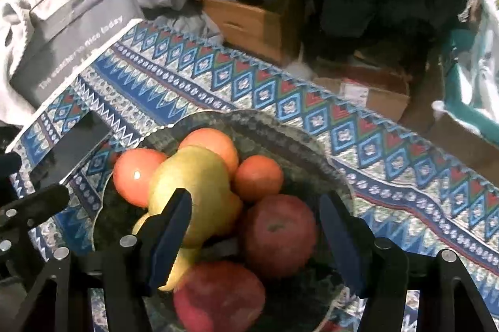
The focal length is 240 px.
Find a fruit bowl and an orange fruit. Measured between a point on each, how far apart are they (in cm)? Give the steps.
Fruit bowl: pixel (299, 302), depth ≈ 17.6 cm
Orange fruit: pixel (217, 142), depth ≈ 22.7 cm
Difference in the image plane ≈ 16.0 cm
Depth difference = 22.7 - 17.6 = 5.1 cm
Total distance = √(difference in the image plane² + depth difference²) = √(16.0² + 5.1²) = 16.8 cm
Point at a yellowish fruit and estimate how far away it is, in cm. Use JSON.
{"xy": [195, 169], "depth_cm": 17.0}
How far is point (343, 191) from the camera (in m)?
0.193
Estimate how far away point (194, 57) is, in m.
0.347
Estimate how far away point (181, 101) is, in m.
0.327
